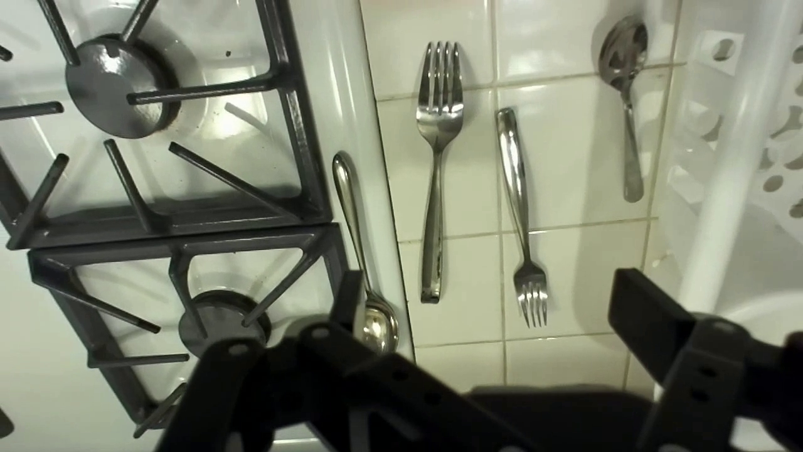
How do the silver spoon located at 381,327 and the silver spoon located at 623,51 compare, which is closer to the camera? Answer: the silver spoon located at 623,51
